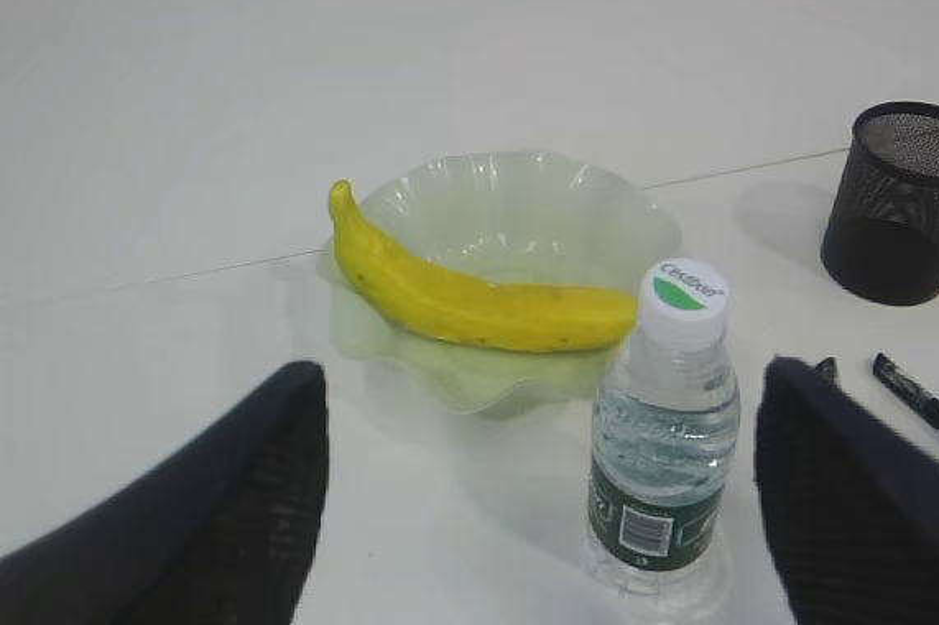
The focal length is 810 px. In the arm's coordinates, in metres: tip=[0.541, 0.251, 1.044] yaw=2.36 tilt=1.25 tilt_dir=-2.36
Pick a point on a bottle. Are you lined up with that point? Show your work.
Bottle: pixel (666, 402)
Spot straight below the gripper: below the picture
Error right in the picture ≈ 0.053 m
Error up in the picture ≈ 0.114 m
Picture right, in the arm's axes = (cos(yaw), sin(yaw)) = (cos(2.36), sin(2.36)) = (-0.710, 0.704)
Picture up, in the arm's axes = (-sin(yaw), cos(yaw)) = (-0.704, -0.710)
Move = error right * picture right + error up * picture up = 0.053 * (-0.710, 0.704) + 0.114 * (-0.704, -0.710) = (-0.118, -0.044) m
Target = tip + move = (0.541, 0.251) + (-0.118, -0.044) = (0.423, 0.207) m
Length of the move = sqrt((-0.118)^2 + (-0.044)^2) = 0.126 m
Lined up (within 0.02 m)? 0.126 >= 0.02, so no
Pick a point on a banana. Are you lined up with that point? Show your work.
Banana: pixel (439, 303)
Spot straight below the gripper: below the picture
Error right in the picture ≈ -0.050 m
Error up in the picture ≈ 0.258 m
Picture right, in the arm's axes = (cos(yaw), sin(yaw)) = (cos(2.36), sin(2.36)) = (-0.710, 0.704)
Picture up, in the arm's axes = (-sin(yaw), cos(yaw)) = (-0.704, -0.710)
Move = error right * picture right + error up * picture up = -0.050 * (-0.710, 0.704) + 0.258 * (-0.704, -0.710) = (-0.146, -0.218) m
Target = tip + move = (0.541, 0.251) + (-0.146, -0.218) = (0.395, 0.033) m
Length of the move = sqrt((-0.146)^2 + (-0.218)^2) = 0.262 m
Lined up (within 0.02 m)? 0.262 >= 0.02, so no
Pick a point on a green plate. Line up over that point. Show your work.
Green plate: pixel (520, 214)
Spot straight below the gripper: below the picture
Error right in the picture ≈ -0.004 m
Error up in the picture ≈ 0.353 m
Picture right, in the arm's axes = (cos(yaw), sin(yaw)) = (cos(2.36), sin(2.36)) = (-0.710, 0.704)
Picture up, in the arm's axes = (-sin(yaw), cos(yaw)) = (-0.704, -0.710)
Move = error right * picture right + error up * picture up = -0.004 * (-0.710, 0.704) + 0.353 * (-0.704, -0.710) = (-0.246, -0.253) m
Target = tip + move = (0.541, 0.251) + (-0.246, -0.253) = (0.295, -0.002) m
Length of the move = sqrt((-0.246)^2 + (-0.253)^2) = 0.353 m
Already lined up (within 0.02 m)? 0.353 >= 0.02, so no
